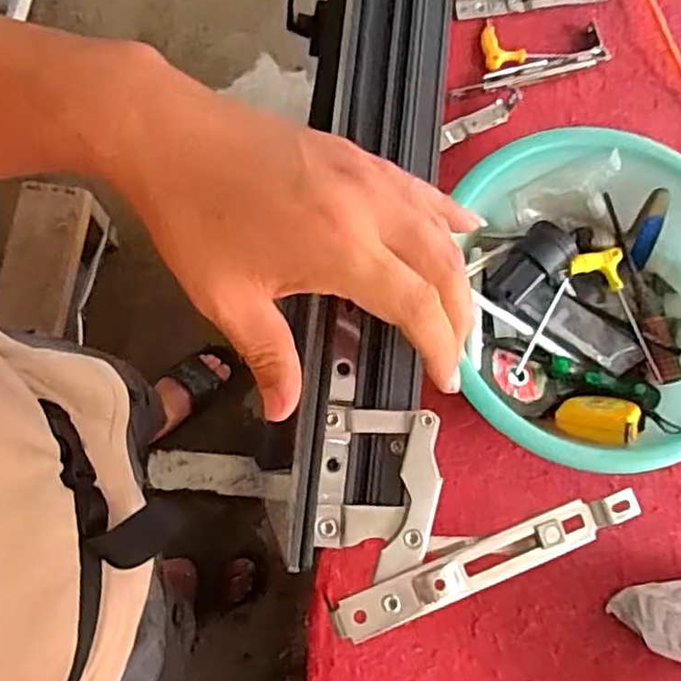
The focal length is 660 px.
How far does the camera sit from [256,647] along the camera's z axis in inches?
54.72

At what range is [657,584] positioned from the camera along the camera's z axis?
2.128ft

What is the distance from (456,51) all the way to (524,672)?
0.669 m

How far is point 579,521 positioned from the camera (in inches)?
13.21

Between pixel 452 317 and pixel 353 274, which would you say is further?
pixel 452 317

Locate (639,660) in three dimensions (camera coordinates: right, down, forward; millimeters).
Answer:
(288, 311, 645)

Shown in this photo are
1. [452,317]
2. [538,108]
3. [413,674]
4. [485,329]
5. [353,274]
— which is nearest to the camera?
[353,274]

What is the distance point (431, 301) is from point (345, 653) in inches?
17.98

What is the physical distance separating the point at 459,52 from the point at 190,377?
906 mm

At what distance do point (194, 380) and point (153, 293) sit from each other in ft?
0.965

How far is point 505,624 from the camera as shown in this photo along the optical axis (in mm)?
637

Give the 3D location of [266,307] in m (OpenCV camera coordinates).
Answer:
(-0.034, -0.014, 0.294)

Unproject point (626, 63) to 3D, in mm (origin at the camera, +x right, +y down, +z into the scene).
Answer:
(329, -319, 790)

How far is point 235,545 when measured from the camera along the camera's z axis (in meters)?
1.421

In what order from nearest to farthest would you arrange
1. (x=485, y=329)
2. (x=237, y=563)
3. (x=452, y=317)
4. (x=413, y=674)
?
1. (x=452, y=317)
2. (x=413, y=674)
3. (x=485, y=329)
4. (x=237, y=563)

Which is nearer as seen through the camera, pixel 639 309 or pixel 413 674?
pixel 413 674

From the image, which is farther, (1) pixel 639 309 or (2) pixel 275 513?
(2) pixel 275 513

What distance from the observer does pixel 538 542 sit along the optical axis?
12.94 inches

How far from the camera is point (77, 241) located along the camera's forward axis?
4.273ft

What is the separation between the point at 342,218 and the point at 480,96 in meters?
0.558

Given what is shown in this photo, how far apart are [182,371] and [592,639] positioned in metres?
1.016

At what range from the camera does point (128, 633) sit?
55.9 cm

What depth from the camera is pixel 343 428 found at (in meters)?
0.333
